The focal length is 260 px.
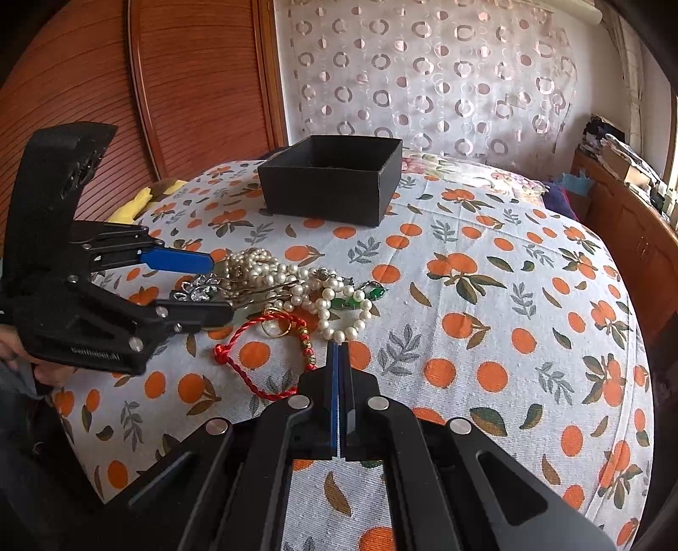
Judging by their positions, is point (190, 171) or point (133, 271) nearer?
point (133, 271)

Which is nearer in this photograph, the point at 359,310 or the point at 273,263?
the point at 359,310

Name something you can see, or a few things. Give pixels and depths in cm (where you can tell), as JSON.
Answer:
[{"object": "table", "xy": [508, 339], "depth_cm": 14.6}, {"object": "red cord bracelet", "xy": [259, 352]}]

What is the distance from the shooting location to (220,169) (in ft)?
1.416

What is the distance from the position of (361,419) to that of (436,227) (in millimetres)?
210

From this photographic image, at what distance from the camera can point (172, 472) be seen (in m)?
0.046

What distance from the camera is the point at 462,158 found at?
1.730 m

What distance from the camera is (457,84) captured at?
132.7cm

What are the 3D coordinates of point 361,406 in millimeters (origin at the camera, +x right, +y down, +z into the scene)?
(8, 41, 82)

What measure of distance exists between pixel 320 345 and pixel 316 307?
0.026 m

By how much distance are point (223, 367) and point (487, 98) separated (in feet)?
7.114

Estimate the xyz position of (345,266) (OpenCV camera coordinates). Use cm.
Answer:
(0.7, -1.5, 20.8)

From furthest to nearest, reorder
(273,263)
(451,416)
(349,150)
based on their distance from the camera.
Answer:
(349,150), (273,263), (451,416)

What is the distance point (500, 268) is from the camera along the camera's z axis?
194 mm

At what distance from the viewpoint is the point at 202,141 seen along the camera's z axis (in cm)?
86.3

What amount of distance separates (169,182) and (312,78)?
1.874 meters

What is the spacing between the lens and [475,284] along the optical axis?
0.184m

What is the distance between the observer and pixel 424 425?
73 millimetres
